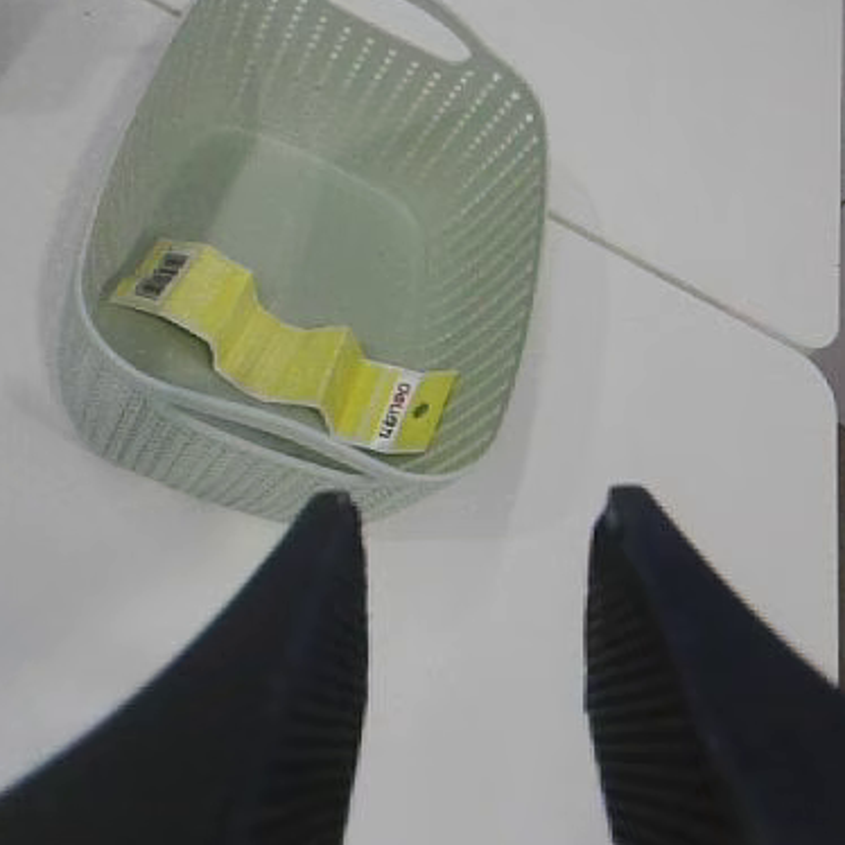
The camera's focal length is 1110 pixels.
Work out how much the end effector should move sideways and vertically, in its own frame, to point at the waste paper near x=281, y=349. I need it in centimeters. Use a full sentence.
Move the gripper 7.3 cm to the left and 13.5 cm down.

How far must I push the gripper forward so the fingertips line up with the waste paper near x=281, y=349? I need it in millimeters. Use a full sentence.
The forward distance from the fingertips along the approach axis to the waste paper near x=281, y=349 is 301 mm.

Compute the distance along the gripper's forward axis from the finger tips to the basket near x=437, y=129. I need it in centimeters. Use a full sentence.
Ignoring sideways offset, the basket near x=437, y=129 is ahead of the fingertips along the gripper's axis by 38.4 cm.

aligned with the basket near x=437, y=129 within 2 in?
No

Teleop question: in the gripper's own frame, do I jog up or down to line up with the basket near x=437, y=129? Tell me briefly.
It's down in the gripper's frame.

